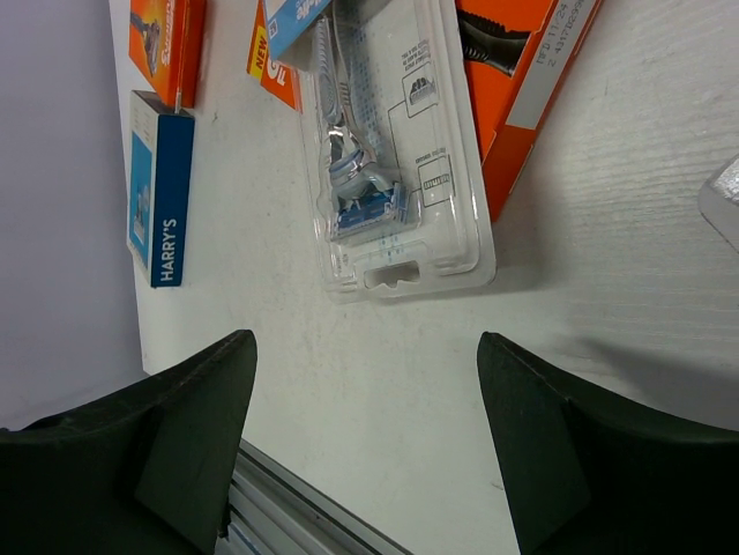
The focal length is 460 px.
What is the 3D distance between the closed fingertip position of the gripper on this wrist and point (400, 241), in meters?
0.05

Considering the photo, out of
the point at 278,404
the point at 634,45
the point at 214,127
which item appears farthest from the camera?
the point at 214,127

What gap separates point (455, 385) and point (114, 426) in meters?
0.15

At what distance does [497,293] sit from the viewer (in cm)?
17.9

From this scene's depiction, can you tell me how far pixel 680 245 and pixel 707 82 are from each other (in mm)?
43

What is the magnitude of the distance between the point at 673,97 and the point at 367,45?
11.4 centimetres

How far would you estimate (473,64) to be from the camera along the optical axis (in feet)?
0.49

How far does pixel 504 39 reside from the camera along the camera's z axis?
0.14 m

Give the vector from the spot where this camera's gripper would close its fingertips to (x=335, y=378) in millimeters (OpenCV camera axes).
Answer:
(-16, 44, 127)

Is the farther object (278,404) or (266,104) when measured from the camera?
(278,404)

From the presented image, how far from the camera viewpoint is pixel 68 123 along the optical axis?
70.2 cm

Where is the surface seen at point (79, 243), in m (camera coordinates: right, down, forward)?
(-0.453, -0.051, 0.708)

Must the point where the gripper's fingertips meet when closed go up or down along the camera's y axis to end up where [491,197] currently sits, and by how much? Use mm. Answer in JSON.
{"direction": "up", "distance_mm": 47}

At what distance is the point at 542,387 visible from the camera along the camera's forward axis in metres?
0.09

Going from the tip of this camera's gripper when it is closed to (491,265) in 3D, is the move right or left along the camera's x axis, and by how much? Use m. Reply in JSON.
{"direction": "right", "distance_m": 0.044}

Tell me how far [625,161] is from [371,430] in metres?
0.18

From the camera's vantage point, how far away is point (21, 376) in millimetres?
662

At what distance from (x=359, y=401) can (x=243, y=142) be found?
221 millimetres

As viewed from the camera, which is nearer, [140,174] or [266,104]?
[266,104]

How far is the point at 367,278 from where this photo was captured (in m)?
0.20

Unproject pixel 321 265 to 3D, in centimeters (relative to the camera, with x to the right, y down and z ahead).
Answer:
(-2.2, -0.5, 21.9)

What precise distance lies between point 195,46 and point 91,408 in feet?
1.35

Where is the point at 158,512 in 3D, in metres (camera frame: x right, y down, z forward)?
(-0.038, 0.043, 0.082)

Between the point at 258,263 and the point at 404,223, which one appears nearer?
the point at 404,223

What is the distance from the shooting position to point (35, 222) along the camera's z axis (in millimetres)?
673

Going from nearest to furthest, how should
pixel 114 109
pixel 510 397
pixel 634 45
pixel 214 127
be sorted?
pixel 510 397 → pixel 634 45 → pixel 214 127 → pixel 114 109

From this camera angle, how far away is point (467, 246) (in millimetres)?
155
